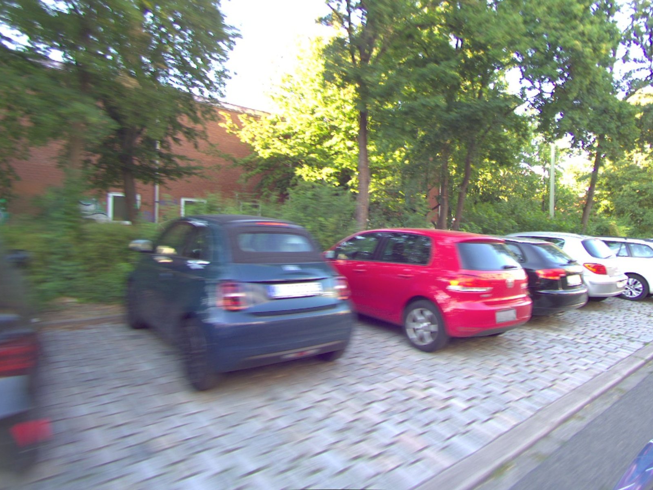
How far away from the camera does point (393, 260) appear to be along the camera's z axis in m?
5.52

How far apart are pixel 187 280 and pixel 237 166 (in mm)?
23027

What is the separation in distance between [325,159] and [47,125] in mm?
16456

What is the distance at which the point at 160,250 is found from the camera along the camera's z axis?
16.1ft

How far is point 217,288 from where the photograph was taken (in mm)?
3444

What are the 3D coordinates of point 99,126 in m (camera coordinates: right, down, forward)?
(-3.61, -1.82, 6.55)

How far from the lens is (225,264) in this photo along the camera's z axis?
360 cm

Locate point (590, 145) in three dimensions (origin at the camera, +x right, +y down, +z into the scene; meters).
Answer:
(7.78, -2.81, 11.68)

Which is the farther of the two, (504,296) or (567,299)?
(567,299)

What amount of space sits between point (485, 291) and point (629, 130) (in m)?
10.2

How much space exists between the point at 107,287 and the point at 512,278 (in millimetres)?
5876

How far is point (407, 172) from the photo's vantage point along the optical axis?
521 inches

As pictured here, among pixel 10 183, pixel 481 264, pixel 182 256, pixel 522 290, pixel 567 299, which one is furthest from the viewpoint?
pixel 10 183

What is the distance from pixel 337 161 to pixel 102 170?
1225 cm

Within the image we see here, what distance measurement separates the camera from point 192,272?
3778 millimetres

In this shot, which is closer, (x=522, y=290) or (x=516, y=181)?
(x=522, y=290)

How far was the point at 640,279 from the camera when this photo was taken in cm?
961

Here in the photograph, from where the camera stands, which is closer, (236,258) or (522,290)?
(236,258)

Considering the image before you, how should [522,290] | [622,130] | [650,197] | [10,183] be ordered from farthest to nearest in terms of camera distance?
[650,197] > [10,183] > [622,130] > [522,290]

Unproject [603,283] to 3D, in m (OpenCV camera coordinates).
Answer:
(5.52, 0.73, 7.94)

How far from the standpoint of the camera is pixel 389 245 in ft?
18.7

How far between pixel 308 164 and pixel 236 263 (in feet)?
63.5

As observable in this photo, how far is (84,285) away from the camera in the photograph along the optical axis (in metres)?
6.21
